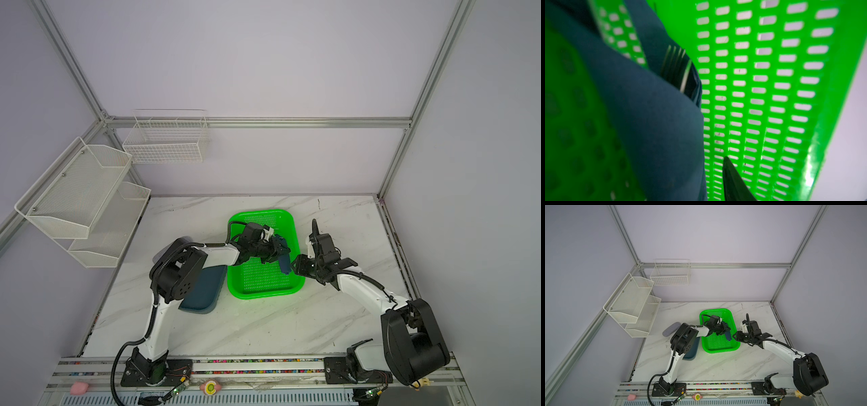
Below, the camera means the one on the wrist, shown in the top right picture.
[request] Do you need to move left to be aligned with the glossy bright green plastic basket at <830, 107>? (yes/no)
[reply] no
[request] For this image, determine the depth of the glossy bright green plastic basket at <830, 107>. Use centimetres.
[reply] 7.3 centimetres
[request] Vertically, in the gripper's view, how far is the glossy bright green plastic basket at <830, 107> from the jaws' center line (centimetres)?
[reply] 5.0 centimetres up
